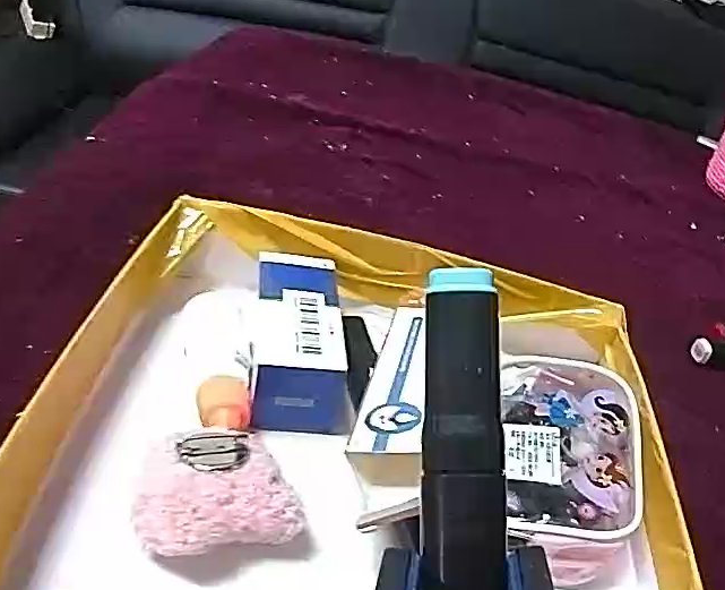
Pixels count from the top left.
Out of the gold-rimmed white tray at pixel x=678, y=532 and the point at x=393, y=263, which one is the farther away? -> the point at x=393, y=263
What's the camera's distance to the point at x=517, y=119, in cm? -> about 68 centimetres
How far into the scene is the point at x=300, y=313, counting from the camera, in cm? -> about 28 centimetres
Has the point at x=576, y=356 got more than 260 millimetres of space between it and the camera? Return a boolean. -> true
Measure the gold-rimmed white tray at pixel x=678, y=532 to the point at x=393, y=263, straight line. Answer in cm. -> about 18 centimetres
